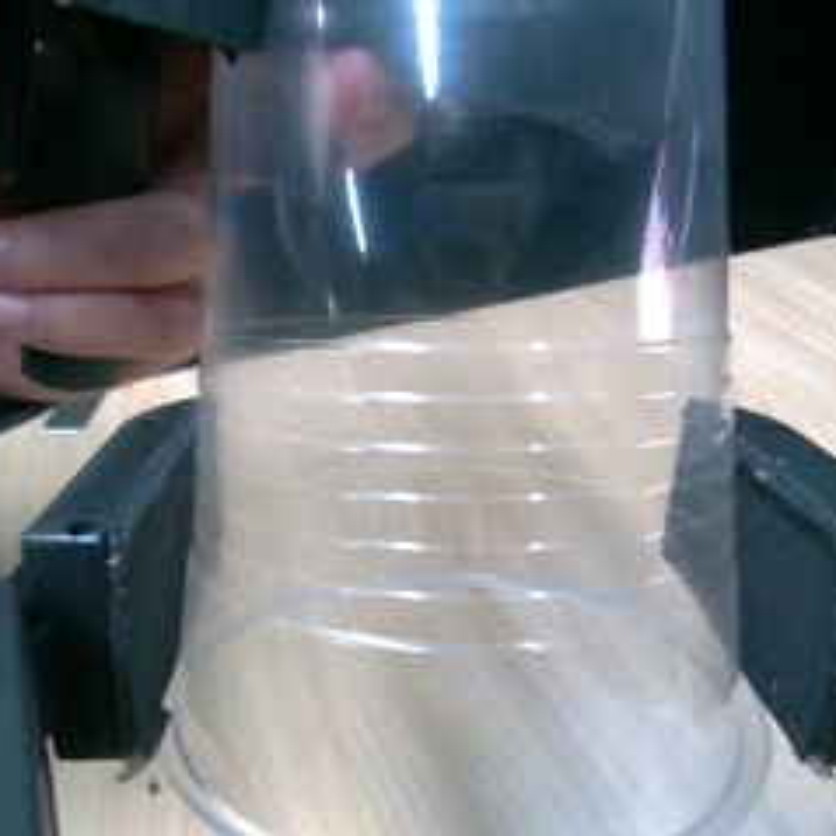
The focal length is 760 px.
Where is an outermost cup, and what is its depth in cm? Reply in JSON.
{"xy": [456, 676], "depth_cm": 6.8}
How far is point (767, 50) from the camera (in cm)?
103.7
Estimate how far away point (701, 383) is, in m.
0.073
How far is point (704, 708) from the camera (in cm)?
7.3
